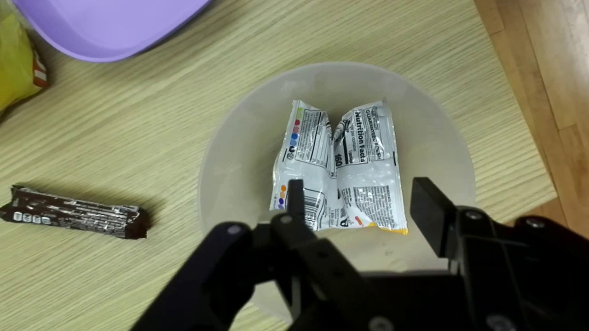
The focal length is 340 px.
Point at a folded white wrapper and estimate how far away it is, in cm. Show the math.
Location: (366, 169)
Opposite edges: (275, 163), (398, 167)
Span in the image = √((398 - 275)² + (167 - 163)²) = 123 px
Actual span ≈ 10.7 cm
Depth = focal length × actual span / span in the image = 340 × 10.7 / 123 = 29.6 cm
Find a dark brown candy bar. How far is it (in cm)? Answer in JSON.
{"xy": [75, 212], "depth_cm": 30.9}
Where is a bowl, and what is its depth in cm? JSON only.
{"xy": [222, 137], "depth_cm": 24.0}
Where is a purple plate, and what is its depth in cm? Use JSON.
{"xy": [115, 32], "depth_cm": 30.2}
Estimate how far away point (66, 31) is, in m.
0.29
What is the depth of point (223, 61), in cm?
30.9
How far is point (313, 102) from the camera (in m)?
0.28
